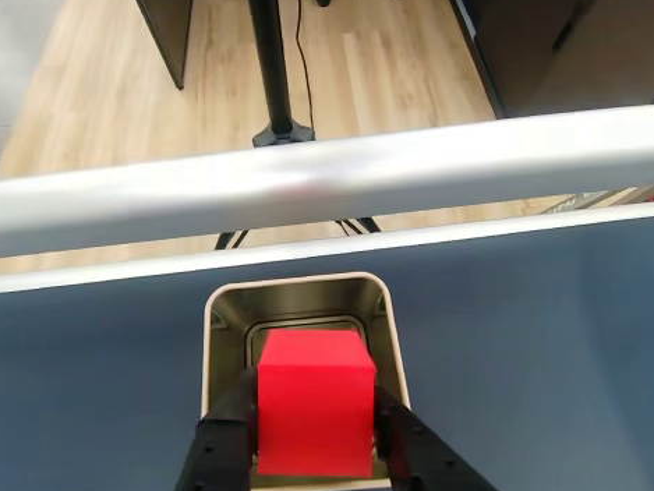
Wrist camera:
Operator: In terms of distance from the camera, by what margin does the spot at pixel (432,6) exceed the spot at pixel (176,456) in metres? Just the number.
Robot: 1.43
Operator: What depth would a depth sensor at the camera report for the spot at pixel (409,36) in metres? Just the number.
Robot: 1.57
Operator: What's the distance to the spot at pixel (432,122) from the camera position in metres? Just the number.
Robot: 1.42
Operator: Now find how far the spot at pixel (176,456) is from the spot at pixel (432,122). (Unit: metres) Just the number.
Robot: 1.45
Operator: How far from the spot at pixel (409,36) is the spot at pixel (424,39) in metres? Just the number.
Robot: 0.07
Operator: How far away from the viewer does the spot at pixel (424,39) sit in metres? Just the number.
Robot: 1.56
Operator: how far away is the spot at pixel (359,16) from the camera in this shot
(Unit: metres) Just the number.
Robot: 1.60
Operator: distance from the spot at pixel (414,11) to the spot at pixel (359,16) in metres? Just the number.
Robot: 0.25
